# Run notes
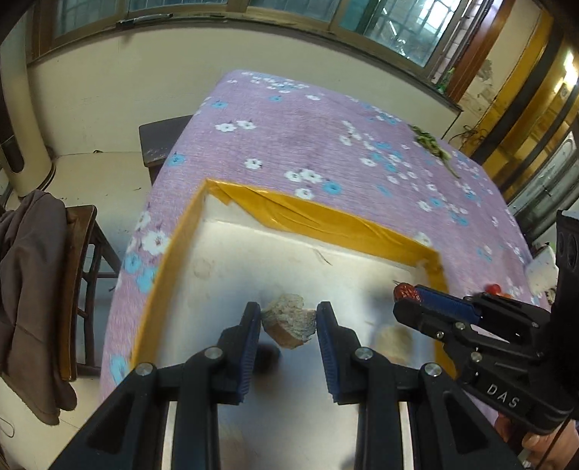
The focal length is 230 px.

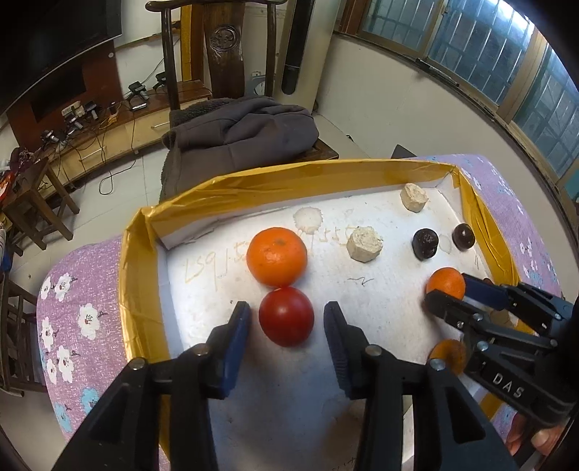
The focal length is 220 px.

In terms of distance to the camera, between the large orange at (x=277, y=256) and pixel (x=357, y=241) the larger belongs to pixel (x=357, y=241).
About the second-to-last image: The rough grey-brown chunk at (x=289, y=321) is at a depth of 10.2cm.
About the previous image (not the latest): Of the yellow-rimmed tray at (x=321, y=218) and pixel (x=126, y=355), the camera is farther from the yellow-rimmed tray at (x=321, y=218).
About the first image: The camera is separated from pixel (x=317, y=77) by 95.0cm.
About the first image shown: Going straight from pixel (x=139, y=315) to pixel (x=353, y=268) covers 18.1cm.
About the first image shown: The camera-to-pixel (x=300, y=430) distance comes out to 11.5cm.
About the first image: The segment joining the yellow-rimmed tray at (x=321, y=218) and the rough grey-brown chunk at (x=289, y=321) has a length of 10.1cm.
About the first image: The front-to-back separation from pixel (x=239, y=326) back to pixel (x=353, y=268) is 11.2cm.
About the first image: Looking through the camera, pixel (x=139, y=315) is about 13.1cm away.
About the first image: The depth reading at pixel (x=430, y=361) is 16.4cm.
